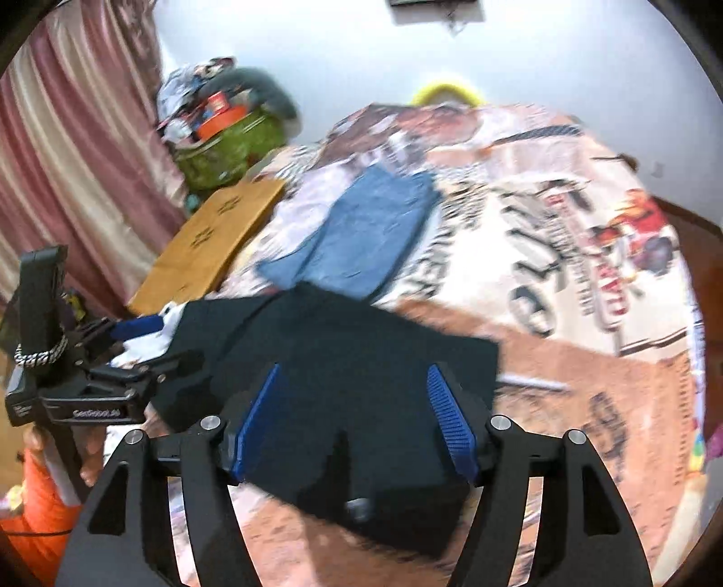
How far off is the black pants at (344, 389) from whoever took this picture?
~0.241 m
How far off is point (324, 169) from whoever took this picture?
~0.589 m
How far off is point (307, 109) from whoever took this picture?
~1.323 m
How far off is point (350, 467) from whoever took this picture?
~0.186 m
